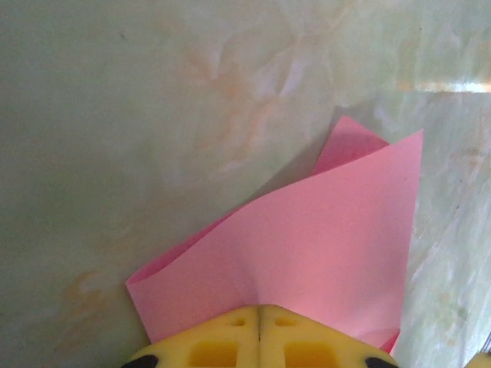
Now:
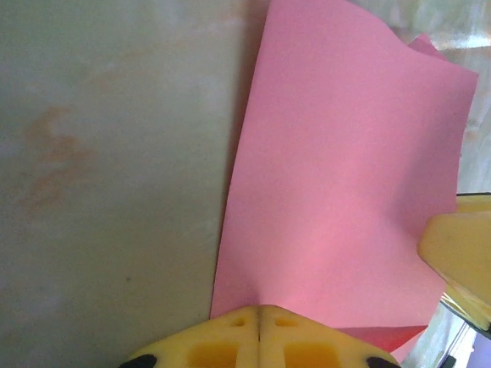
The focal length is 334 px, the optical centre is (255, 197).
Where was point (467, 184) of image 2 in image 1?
[467, 229]
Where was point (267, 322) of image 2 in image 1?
on the gripper
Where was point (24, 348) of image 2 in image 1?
out of view
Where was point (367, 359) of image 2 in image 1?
on the gripper
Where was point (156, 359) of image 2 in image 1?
on the gripper
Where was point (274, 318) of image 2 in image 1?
on the gripper
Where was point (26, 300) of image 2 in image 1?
out of view
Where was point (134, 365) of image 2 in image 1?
on the gripper
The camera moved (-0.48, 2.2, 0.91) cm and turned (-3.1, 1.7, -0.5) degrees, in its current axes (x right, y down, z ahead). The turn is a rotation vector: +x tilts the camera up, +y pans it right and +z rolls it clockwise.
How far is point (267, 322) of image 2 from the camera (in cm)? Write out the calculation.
In image 1: it moves with the camera, so can't triangulate
Depth ≈ 7.8 cm
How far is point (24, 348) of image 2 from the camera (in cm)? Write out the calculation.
In image 1: out of view, so can't triangulate
Depth ≈ 5.3 cm
